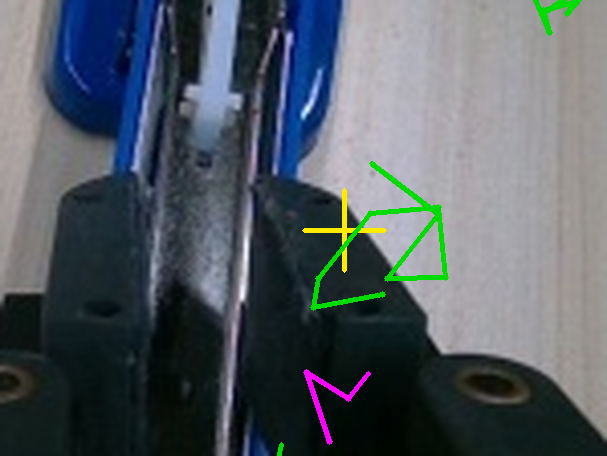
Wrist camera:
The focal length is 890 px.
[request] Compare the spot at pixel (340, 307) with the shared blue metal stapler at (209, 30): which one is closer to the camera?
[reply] the spot at pixel (340, 307)
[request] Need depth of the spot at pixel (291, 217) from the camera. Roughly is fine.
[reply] 0.09 metres
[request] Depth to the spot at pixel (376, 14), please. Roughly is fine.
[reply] 0.18 metres
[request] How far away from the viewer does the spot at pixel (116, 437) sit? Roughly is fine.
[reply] 0.08 metres
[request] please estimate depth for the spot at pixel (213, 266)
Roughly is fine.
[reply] 0.10 metres
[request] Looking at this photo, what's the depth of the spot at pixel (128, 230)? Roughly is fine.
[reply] 0.09 metres
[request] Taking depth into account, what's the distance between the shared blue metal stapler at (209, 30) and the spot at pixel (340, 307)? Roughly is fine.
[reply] 0.06 metres
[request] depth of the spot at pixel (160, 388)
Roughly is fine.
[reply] 0.09 metres
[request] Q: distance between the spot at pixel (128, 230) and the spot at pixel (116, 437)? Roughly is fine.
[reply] 0.02 metres
